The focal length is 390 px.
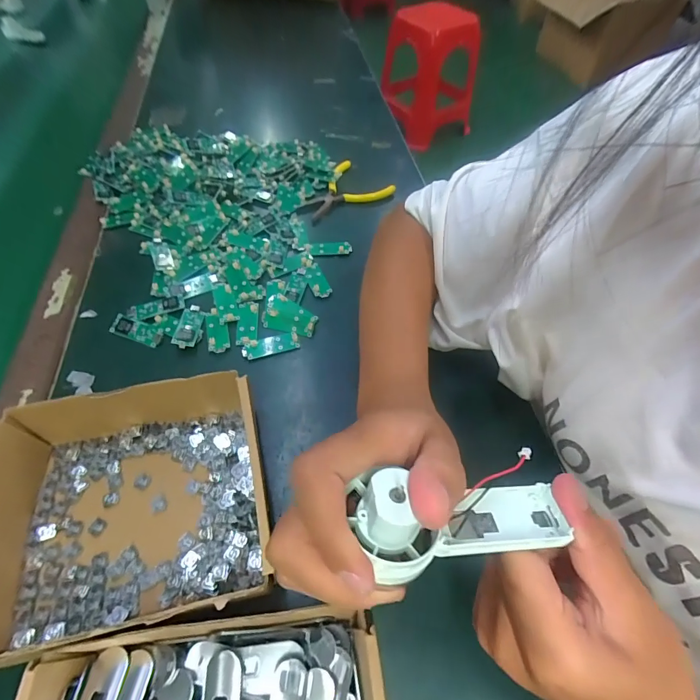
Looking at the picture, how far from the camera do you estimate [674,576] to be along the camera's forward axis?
235 millimetres

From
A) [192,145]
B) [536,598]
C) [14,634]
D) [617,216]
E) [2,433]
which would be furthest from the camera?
[192,145]

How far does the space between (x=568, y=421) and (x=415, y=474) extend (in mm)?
180

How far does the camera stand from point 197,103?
132.8cm

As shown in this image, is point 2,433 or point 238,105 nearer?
point 2,433

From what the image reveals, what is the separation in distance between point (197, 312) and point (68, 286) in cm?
13.6

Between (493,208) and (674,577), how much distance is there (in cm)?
25.7

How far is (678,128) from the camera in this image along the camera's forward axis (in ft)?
0.577

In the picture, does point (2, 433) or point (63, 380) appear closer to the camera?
point (2, 433)

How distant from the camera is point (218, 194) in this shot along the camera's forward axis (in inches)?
19.06

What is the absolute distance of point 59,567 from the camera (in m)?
0.251

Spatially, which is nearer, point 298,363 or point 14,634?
point 14,634

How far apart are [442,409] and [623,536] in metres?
0.154

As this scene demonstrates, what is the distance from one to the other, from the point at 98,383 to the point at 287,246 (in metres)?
0.229

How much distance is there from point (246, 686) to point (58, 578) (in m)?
0.140

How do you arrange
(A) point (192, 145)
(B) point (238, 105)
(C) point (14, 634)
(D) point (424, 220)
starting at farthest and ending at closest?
(B) point (238, 105)
(A) point (192, 145)
(D) point (424, 220)
(C) point (14, 634)

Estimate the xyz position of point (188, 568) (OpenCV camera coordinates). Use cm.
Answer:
(-10.3, 13.9, 25.1)

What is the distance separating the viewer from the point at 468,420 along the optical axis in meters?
0.352

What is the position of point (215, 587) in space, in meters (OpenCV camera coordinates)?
(-0.083, 0.148, 0.244)

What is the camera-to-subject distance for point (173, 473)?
0.948ft

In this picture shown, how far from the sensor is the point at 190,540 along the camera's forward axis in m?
0.261

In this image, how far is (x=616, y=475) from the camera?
0.244 m

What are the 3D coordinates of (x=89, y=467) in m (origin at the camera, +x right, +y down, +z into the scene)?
(-0.190, 0.086, 0.286)
